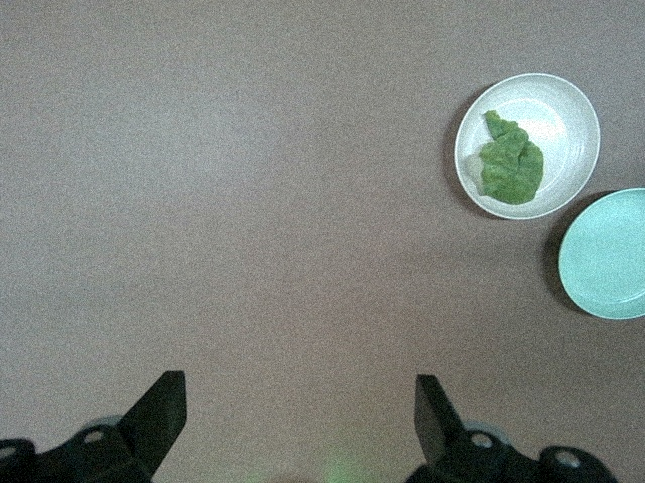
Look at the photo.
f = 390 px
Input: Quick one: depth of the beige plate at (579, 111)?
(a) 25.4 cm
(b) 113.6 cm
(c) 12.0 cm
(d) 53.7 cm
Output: d
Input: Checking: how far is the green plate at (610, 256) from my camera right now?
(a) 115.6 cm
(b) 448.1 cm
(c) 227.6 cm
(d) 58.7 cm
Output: d
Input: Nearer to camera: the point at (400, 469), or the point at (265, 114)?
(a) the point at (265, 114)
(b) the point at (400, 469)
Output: a
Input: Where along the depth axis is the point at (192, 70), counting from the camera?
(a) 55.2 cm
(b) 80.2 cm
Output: a
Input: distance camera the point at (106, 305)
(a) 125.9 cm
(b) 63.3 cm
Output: b
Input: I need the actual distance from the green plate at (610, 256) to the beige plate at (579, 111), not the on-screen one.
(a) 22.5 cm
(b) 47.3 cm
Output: a
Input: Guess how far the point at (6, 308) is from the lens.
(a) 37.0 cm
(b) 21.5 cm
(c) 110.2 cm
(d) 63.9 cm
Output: d
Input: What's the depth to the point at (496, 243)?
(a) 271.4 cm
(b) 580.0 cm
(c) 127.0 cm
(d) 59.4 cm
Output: d
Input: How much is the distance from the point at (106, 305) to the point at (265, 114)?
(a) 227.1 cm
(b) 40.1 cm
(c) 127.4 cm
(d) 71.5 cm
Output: b
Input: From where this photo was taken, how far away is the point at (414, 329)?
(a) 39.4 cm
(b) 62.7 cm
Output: b
